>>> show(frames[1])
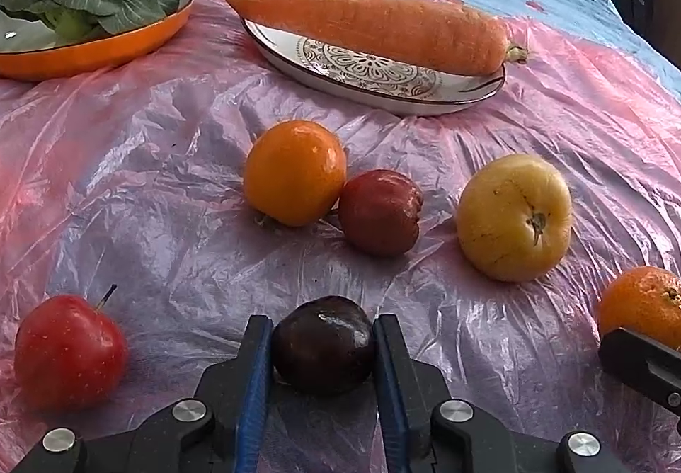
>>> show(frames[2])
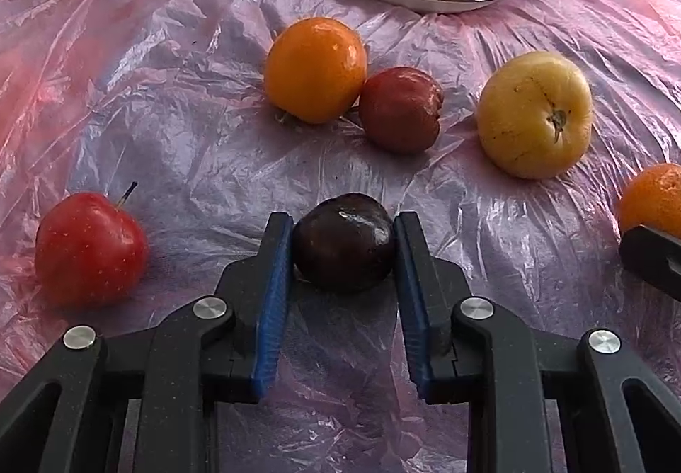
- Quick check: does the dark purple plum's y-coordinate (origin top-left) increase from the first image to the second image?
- no
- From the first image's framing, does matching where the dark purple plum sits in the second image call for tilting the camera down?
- yes
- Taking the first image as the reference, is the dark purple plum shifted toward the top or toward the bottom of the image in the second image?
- toward the top
